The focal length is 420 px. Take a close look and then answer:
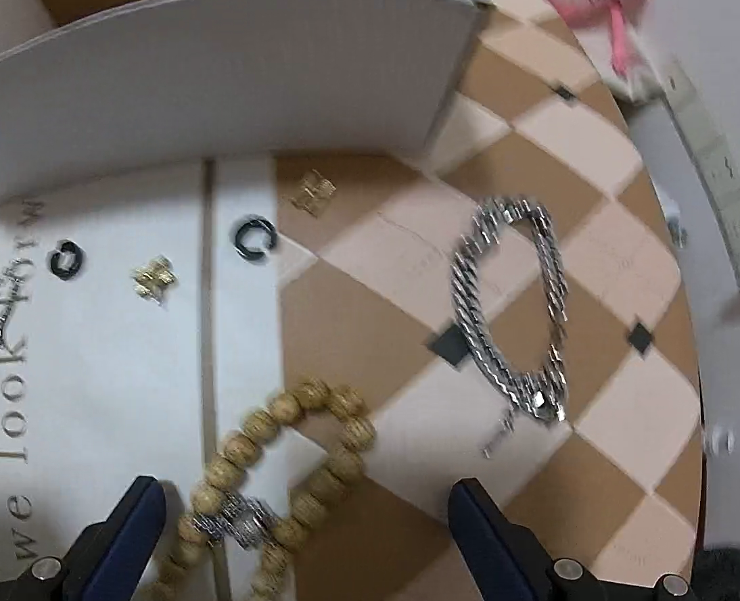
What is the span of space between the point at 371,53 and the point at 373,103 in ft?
0.07

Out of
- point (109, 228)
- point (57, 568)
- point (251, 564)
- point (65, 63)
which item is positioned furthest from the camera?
point (109, 228)

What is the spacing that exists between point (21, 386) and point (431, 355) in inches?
5.47

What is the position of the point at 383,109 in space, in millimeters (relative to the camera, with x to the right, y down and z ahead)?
(6, -61, 123)

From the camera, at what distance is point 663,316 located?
14.8 cm

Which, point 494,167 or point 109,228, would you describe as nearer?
point 109,228

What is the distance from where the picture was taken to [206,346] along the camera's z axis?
0.12 m

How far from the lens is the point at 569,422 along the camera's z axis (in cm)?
12.9

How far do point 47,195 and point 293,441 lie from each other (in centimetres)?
13.4

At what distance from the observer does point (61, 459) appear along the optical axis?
0.327 ft

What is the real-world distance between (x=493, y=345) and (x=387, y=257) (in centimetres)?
4.4

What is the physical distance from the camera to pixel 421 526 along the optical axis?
11.2 centimetres

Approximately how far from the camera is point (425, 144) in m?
0.14

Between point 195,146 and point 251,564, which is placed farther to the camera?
point 195,146

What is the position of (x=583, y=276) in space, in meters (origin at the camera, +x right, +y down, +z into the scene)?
(0.082, -0.012, 0.145)

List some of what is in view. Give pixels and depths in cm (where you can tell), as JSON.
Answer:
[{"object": "power strip", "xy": [715, 168]}, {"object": "checked brown cloth", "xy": [444, 587], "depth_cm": 10.7}, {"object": "wooden bead bracelet", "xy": [268, 424]}, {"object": "heavy silver chain bracelet", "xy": [512, 303]}, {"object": "open white cardboard box", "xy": [188, 80], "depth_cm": 9.7}]

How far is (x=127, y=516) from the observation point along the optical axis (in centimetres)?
7.7

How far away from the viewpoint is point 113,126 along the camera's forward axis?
106 millimetres
